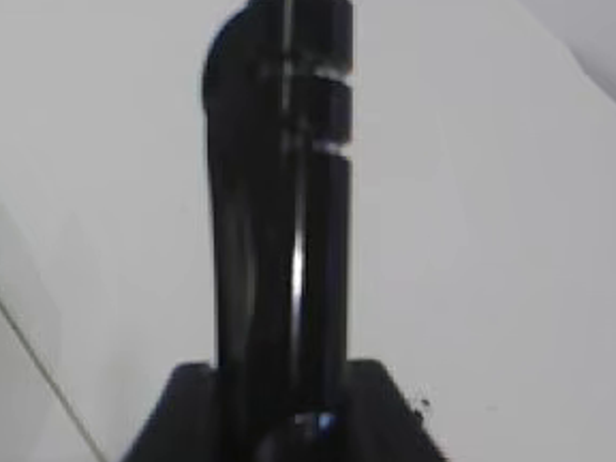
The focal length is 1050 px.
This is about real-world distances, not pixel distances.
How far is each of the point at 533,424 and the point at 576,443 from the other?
0.077 feet

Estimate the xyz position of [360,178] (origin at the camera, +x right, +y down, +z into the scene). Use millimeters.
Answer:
(29, -29, 586)

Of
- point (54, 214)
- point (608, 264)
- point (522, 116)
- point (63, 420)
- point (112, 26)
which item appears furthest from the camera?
point (522, 116)

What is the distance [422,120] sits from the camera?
66.9cm

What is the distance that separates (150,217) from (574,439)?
229 mm

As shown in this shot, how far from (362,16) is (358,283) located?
0.279 meters

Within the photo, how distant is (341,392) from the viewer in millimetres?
108

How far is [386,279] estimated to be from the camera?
1.751ft

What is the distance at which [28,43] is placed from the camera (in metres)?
0.528

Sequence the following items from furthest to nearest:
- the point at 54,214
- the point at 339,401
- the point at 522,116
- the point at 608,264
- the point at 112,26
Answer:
1. the point at 522,116
2. the point at 608,264
3. the point at 112,26
4. the point at 54,214
5. the point at 339,401

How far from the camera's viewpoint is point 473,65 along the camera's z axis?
766mm

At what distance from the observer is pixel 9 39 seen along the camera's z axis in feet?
1.713

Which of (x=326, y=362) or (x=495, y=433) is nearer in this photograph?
(x=326, y=362)

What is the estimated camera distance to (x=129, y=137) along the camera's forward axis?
51.4 centimetres

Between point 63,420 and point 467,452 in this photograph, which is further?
point 467,452

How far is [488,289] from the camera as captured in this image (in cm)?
57.1

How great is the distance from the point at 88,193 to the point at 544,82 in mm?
444

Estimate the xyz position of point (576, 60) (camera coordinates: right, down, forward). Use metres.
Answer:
(0.222, -0.141, 0.868)

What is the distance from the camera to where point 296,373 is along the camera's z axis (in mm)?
110

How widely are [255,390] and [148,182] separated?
39.6 centimetres

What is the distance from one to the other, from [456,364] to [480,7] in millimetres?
424

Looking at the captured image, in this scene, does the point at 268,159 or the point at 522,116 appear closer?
the point at 268,159

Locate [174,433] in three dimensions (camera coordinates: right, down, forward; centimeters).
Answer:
(-1.2, 1.9, 9.7)
